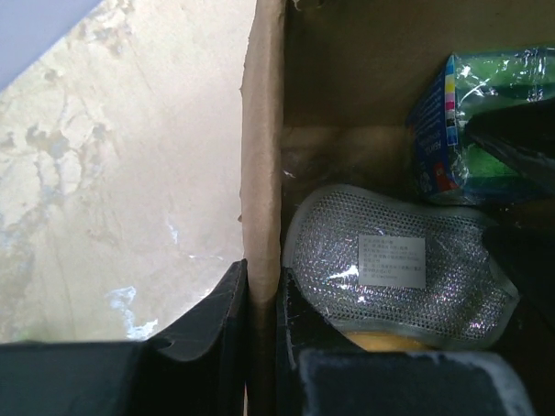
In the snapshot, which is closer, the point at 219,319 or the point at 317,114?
the point at 219,319

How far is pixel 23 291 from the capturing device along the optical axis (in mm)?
353

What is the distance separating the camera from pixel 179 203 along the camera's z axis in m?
0.35

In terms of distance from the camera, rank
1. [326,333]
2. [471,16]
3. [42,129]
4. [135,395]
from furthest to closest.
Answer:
[42,129] > [471,16] > [326,333] > [135,395]

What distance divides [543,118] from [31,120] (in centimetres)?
42.7

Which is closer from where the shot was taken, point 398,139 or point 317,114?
point 317,114

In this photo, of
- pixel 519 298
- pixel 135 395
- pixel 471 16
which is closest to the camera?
pixel 135 395

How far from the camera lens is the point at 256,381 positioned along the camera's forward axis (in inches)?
4.19

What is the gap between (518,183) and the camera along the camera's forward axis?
6.82 inches

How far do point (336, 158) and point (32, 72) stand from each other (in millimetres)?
331

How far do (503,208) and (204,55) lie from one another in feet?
0.99

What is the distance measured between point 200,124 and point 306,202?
0.18m

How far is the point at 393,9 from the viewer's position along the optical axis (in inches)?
5.29

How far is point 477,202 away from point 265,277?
15.7cm

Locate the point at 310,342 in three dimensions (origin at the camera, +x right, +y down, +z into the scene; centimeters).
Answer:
(0.7, 2.8, 7.3)

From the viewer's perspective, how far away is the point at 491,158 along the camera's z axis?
0.549 ft

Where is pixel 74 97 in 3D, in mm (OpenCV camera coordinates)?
(-207, -113, 367)

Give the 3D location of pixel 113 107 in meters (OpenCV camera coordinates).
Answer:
(-0.166, -0.101, 0.364)

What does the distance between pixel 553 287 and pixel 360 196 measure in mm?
106

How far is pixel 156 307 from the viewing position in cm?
34.3

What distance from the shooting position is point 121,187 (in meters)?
0.36

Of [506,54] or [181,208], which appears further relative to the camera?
[181,208]

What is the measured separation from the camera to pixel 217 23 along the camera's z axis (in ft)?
1.20
